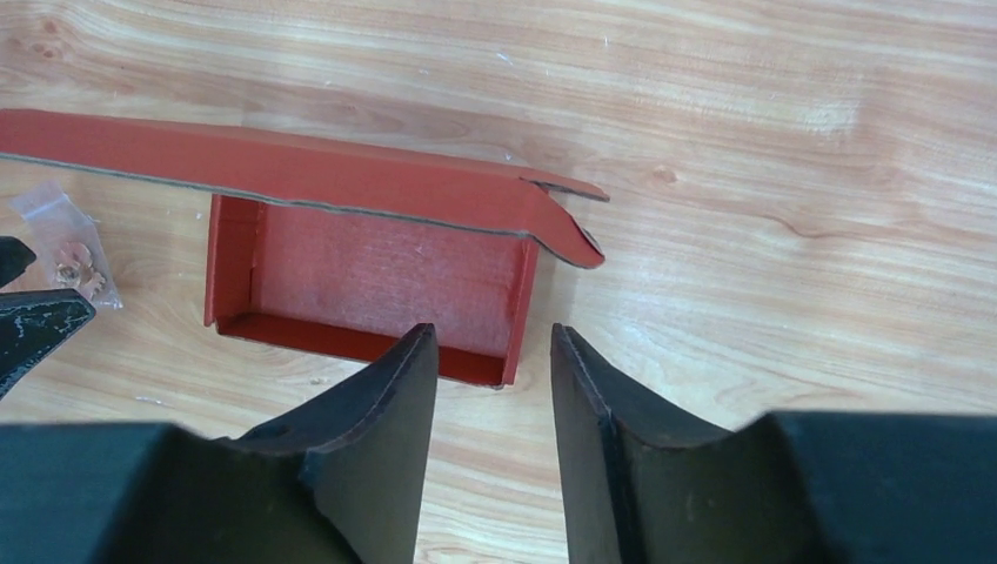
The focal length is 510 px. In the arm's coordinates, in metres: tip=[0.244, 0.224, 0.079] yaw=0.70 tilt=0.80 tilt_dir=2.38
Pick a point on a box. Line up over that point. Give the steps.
Box: pixel (372, 240)
Where the gripper would land: (498, 308)
Gap right in the image ≈ -0.054 m
Gap up in the image ≈ 0.030 m
Image right, in the arm's axes = (cos(yaw), sin(yaw)) = (cos(0.70), sin(0.70)) = (0.765, 0.644)
Image up, in the arm's axes = (-sin(yaw), cos(yaw)) = (-0.644, 0.765)
Move = gap right × image right + gap up × image up = -0.054 × (0.765, 0.644) + 0.030 × (-0.644, 0.765) = (-0.061, -0.012) m
New position = tip + move = (0.244, 0.224) + (-0.061, -0.012) = (0.183, 0.212) m
Length of the move = √((-0.061)² + (-0.012)²) = 0.062 m
Lined up to begin with (within 0.02 m)? 0.062 ≥ 0.02, so no
